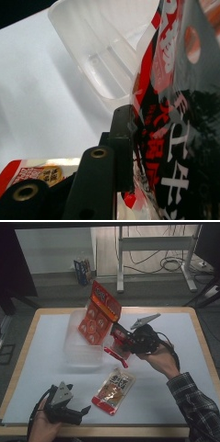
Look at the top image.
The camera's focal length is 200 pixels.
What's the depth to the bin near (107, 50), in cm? About 31.8 centimetres
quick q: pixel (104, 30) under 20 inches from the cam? Yes
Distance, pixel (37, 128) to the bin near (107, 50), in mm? About 155 millimetres
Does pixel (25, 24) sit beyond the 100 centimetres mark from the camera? No
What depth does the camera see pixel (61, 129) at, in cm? About 26.7 centimetres
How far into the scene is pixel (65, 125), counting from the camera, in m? About 0.269 metres
